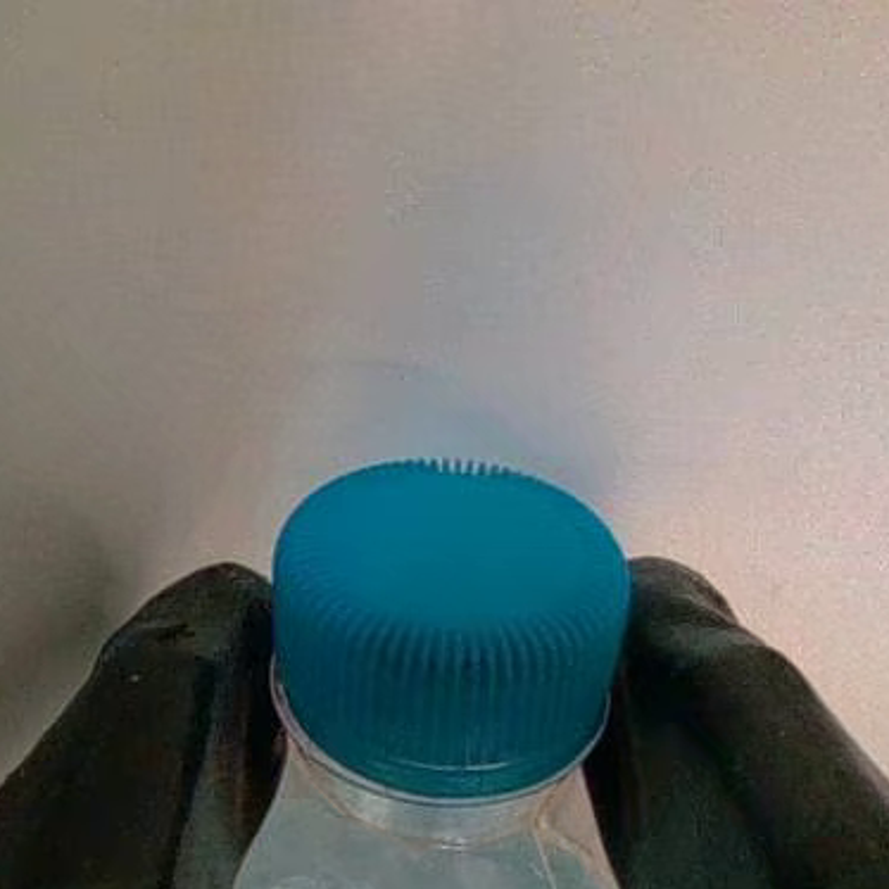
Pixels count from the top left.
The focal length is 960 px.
I'm curious how wide the blue cap seen at (452,621) is. Reply in plain English. -> Just about 3.0cm.
Depth of the blue cap seen at (452,621) from the viewer? Reply in plain English. -> 7.5cm.
